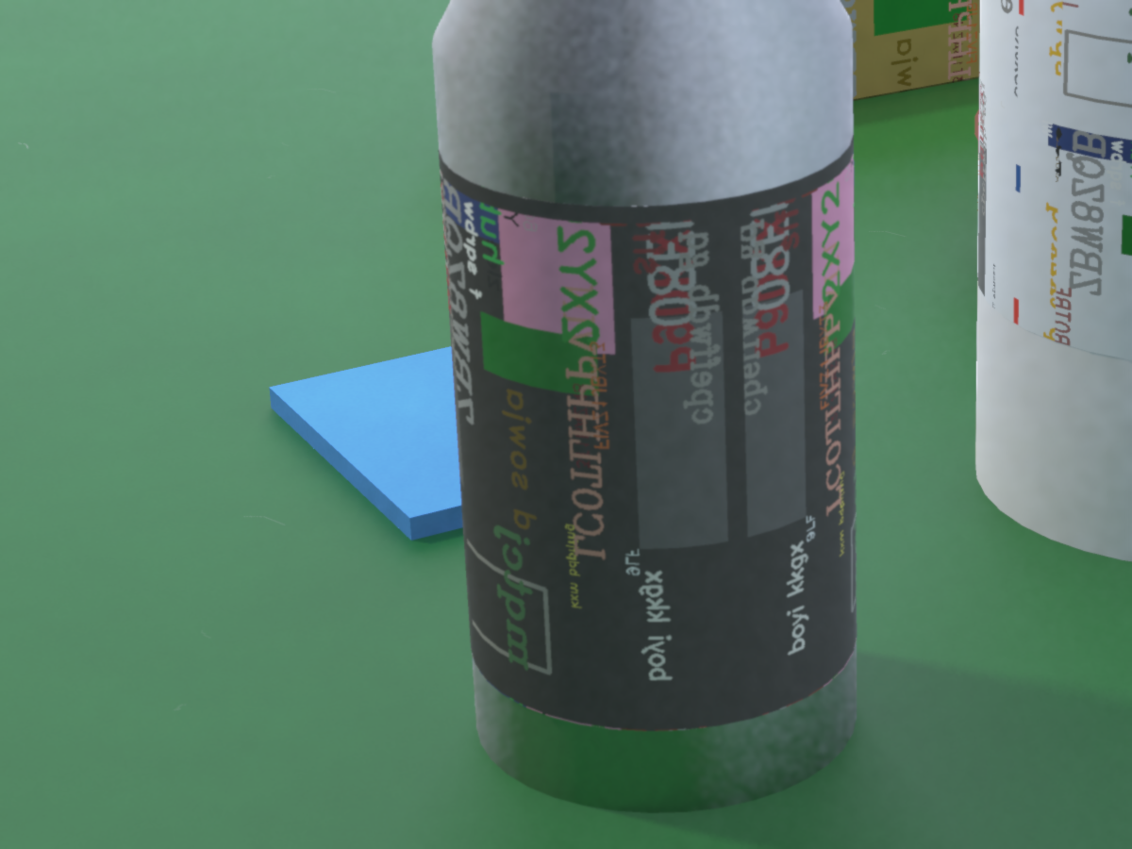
Let me know the depth of pixel (856, 52). Write numbers in words. Eighty centimetres.
Guess how far pixel (663, 749) is from the lens. Write numbers in words. Forty-seven centimetres.
What's the straight distance from pixel (573, 725) over to pixel (696, 298)? Write numbers in words. Eight centimetres.
Is pixel (508, 586) less than 30 centimetres out from the lens? No.
From this vantage point, how far off is pixel (573, 725)? Write numbers in words. Forty-seven centimetres.
